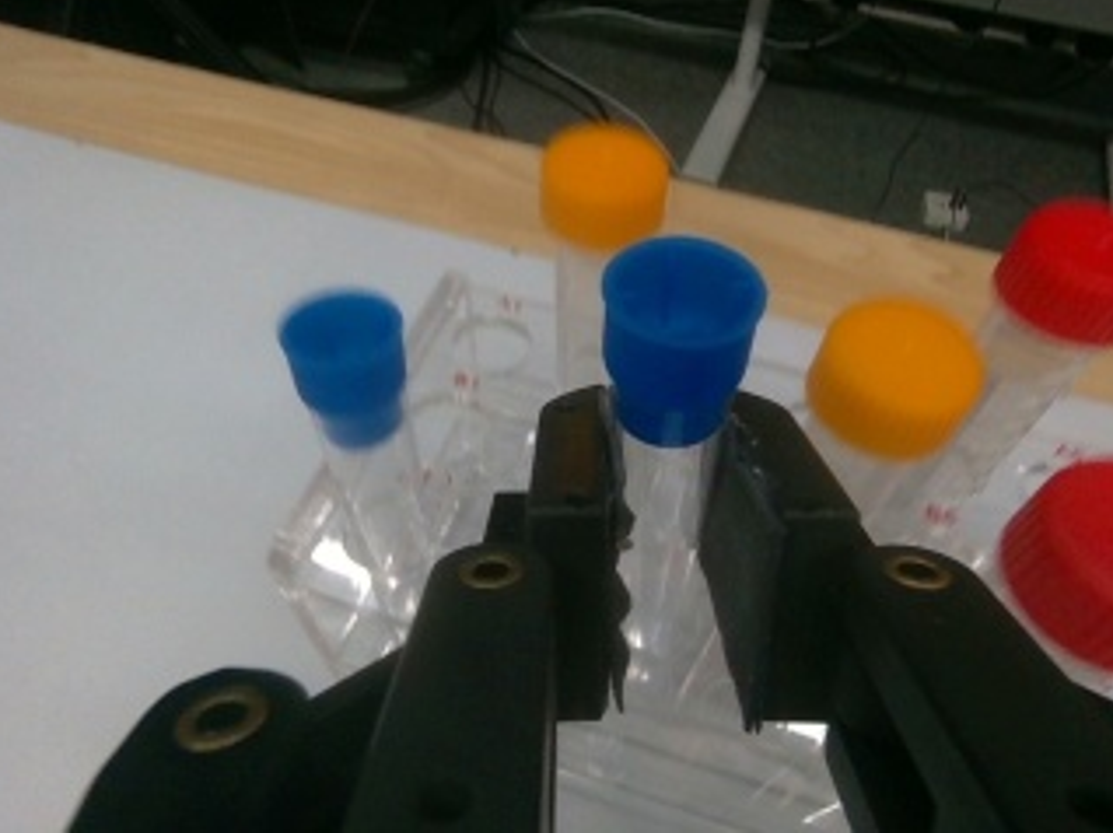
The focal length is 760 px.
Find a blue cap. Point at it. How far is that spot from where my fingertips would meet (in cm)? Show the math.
Where the fingertips would meet: pixel (643, 456), depth: about 11.2 cm
Blue cap: pixel (684, 288), depth: about 6.8 cm
Ahead = object depth - fingertip depth = 6.8 - 11.2 = -4.4 cm
Right of the fingertips: about 0.0 cm
Down from the fingertips: about -1.7 cm
Straight-line distance = sqrt(ahead^2 + right^2 + down^2) = sqrt((-4.4)^2 + 0.0^2 + (-1.7)^2) = 4.7 cm
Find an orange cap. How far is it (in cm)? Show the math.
Position in the image: (897, 372)
Edges: (822, 341), (963, 411)
Size in pixels = sqrt((963 - 822)^2 + (411 - 341)^2) = 157 px
Real size: about 2.0 cm
Depth = focal length * real size / size in pixels = 760 * 2.0 / 157 = 9.7 cm
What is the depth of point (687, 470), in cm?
8.0
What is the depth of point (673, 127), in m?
1.500
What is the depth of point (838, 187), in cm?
139.8
